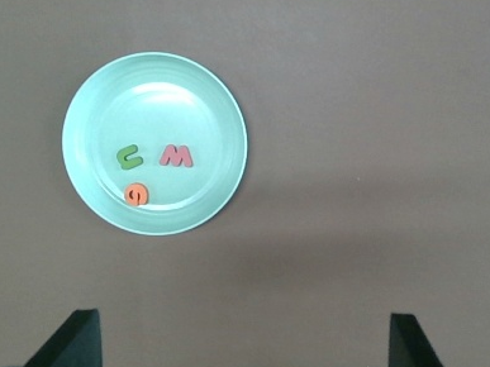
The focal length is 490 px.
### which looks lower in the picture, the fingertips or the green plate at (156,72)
The fingertips are lower in the picture.

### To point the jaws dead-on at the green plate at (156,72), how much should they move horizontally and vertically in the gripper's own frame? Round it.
You'd move 0.12 m to the left and 0.09 m up.

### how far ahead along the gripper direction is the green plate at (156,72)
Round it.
Roughly 0.39 m ahead of the tips.

